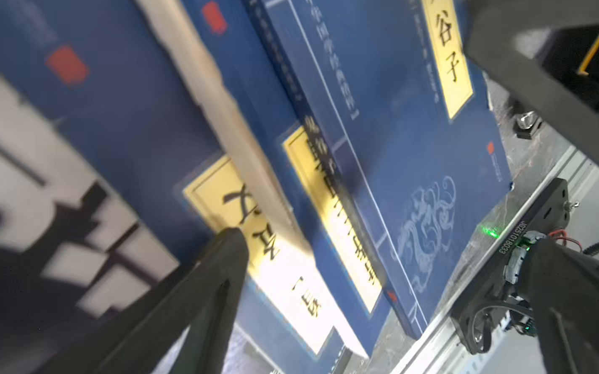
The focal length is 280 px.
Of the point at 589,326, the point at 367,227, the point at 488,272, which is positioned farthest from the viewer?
the point at 488,272

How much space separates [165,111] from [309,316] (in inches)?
3.95

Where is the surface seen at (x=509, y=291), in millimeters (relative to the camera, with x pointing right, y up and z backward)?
(231, -107, -298)

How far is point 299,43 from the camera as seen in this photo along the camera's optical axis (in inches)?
3.44

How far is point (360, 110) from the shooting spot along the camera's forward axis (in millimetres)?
104

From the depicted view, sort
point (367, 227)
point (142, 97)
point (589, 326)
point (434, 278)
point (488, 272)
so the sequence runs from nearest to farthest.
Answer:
point (589, 326) → point (142, 97) → point (367, 227) → point (434, 278) → point (488, 272)

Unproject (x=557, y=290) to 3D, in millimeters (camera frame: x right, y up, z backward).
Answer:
(73, -27, -75)

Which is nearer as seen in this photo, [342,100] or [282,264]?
[342,100]

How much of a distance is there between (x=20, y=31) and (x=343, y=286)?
0.418 ft

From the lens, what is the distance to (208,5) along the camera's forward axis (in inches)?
3.18

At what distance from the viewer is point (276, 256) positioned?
12.0cm

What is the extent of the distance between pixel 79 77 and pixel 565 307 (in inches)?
5.56

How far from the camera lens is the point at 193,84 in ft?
0.296

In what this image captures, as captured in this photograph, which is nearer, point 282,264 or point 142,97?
point 142,97

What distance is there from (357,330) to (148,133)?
119 millimetres

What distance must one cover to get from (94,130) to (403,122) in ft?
0.354

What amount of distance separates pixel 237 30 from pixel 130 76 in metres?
0.033

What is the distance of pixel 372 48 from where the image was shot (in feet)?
0.332

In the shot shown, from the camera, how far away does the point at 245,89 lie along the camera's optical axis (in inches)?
3.56

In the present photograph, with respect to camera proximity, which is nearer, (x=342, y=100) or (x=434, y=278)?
(x=342, y=100)

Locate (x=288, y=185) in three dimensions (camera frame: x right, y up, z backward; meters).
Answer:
(-0.004, 0.001, -0.105)

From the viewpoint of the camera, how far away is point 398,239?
12.8 cm

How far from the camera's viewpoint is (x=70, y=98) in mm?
78
